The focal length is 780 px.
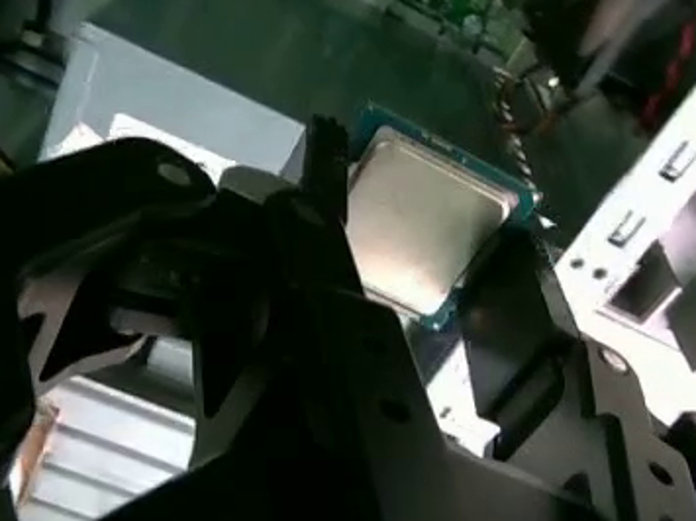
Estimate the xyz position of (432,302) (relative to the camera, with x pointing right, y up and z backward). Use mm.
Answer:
(17, -9, -160)

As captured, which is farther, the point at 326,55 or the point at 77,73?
the point at 326,55

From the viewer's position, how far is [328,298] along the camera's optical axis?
0.306ft

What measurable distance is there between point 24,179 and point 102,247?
0.50 inches

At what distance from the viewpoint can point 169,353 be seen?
0.240 m

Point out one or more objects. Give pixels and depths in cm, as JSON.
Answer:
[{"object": "cpu", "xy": [420, 222], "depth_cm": 15.0}]

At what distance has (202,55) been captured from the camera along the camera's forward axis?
8.37 inches

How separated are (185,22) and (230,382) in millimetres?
149

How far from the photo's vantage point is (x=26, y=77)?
1.176 ft

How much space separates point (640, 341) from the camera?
43.8 cm

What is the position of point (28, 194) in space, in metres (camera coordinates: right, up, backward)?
(-0.037, 0.008, -0.091)

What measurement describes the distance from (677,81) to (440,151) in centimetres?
8.3

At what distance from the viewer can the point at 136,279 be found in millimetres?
105

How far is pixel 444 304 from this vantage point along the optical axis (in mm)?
160

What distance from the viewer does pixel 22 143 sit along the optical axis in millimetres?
314

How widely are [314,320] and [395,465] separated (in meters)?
0.022

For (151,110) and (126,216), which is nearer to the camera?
(126,216)
